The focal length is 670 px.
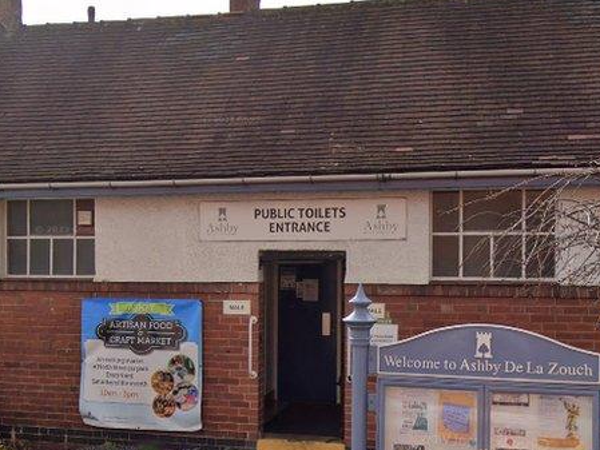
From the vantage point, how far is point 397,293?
26.7 ft

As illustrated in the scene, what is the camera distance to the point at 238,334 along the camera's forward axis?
8.73m

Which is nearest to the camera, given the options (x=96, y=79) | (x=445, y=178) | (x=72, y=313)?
(x=445, y=178)

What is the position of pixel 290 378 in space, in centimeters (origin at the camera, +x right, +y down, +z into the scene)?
(-13, 240, 1055)

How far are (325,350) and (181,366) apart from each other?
2.44m

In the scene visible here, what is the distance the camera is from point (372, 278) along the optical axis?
824 cm

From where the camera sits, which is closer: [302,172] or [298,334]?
[302,172]

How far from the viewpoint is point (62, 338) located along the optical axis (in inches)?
372

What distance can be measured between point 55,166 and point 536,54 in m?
6.91

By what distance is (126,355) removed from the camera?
9094 mm

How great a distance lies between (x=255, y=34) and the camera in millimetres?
11611

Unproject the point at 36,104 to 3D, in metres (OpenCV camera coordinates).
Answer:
(-4.17, -1.92, 11.10)

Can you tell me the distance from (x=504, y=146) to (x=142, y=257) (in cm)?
486

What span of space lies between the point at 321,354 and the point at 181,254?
114 inches

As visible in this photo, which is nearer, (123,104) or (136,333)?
(136,333)

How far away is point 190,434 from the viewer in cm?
890

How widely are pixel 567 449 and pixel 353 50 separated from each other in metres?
7.45

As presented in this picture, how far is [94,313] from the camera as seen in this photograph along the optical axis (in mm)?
9206

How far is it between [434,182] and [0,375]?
6573 mm

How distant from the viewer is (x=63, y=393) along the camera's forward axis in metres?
9.45

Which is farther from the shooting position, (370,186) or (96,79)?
(96,79)

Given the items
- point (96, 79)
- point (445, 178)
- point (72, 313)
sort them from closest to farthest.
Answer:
point (445, 178) < point (72, 313) < point (96, 79)

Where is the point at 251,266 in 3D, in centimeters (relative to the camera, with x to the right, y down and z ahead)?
(-60, 53, 864)
